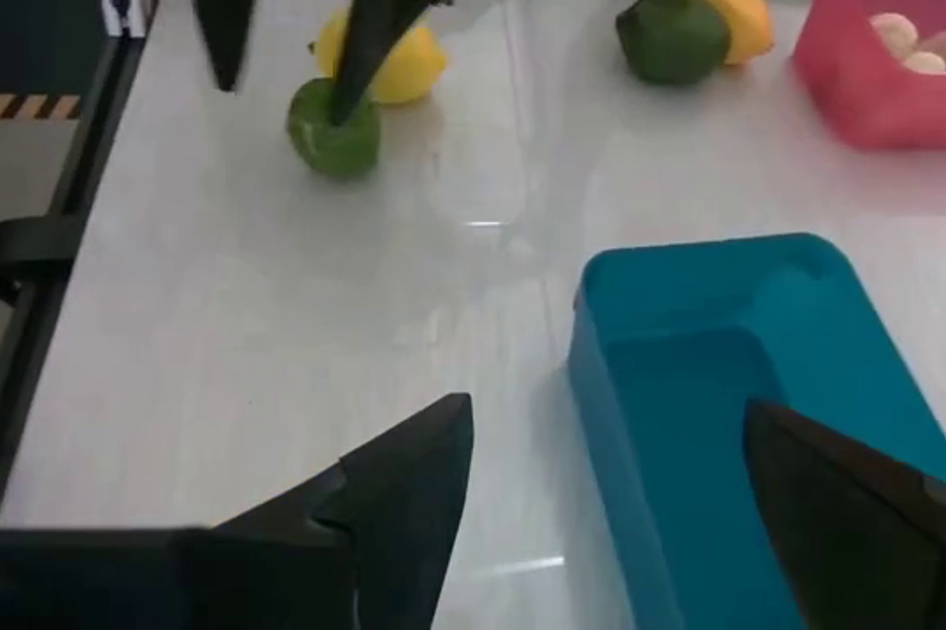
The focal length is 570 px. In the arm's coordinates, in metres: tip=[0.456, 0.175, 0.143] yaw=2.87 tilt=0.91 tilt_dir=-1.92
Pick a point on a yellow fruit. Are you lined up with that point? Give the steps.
Yellow fruit: at (414, 63)
Spot straight below the gripper: (549, 547)
Gap right in the image ≈ -0.085 m
Gap up in the image ≈ 0.245 m
Image right, in the arm's axes = (cos(yaw), sin(yaw)) = (cos(2.87), sin(2.87)) = (-0.963, 0.268)
Image up, in the arm's axes = (-sin(yaw), cos(yaw)) = (-0.268, -0.963)
Move = gap right * image right + gap up * image up = -0.085 * (-0.963, 0.268) + 0.245 * (-0.268, -0.963) = (0.016, -0.259) m
Target = tip + move = (0.456, 0.175) + (0.016, -0.259) = (0.472, -0.084) m
Distance to move = sqrt(0.016^2 + (-0.259)^2) = 0.259 m
Lined up (within 0.02 m)? 0.259 >= 0.02, so no
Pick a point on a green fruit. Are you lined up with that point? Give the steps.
Green fruit: at (337, 149)
Spot straight below the gripper: (549, 547)
Gap right in the image ≈ -0.114 m
Gap up in the image ≈ 0.177 m
Image right, in the arm's axes = (cos(yaw), sin(yaw)) = (cos(2.87), sin(2.87)) = (-0.963, 0.268)
Image up, in the arm's axes = (-sin(yaw), cos(yaw)) = (-0.268, -0.963)
Move = gap right * image right + gap up * image up = -0.114 * (-0.963, 0.268) + 0.177 * (-0.268, -0.963) = (0.062, -0.201) m
Target = tip + move = (0.456, 0.175) + (0.062, -0.201) = (0.518, -0.026) m
Distance to move = sqrt(0.062^2 + (-0.201)^2) = 0.210 m
Lined up (within 0.02 m)? 0.210 >= 0.02, so no
